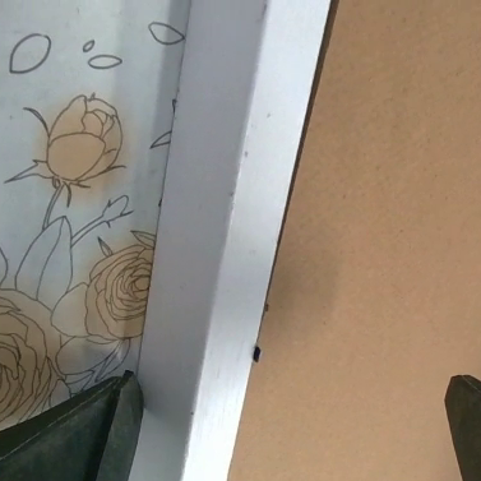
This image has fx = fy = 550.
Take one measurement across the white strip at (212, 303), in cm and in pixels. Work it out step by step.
Physical size ≈ 2.9 cm
Endpoints: (151, 291), (261, 314)
Apparent size = √((261 - 151)² + (314 - 291)²) = 112 px
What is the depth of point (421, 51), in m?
0.163
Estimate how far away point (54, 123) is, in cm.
11.1
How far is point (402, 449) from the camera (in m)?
0.265
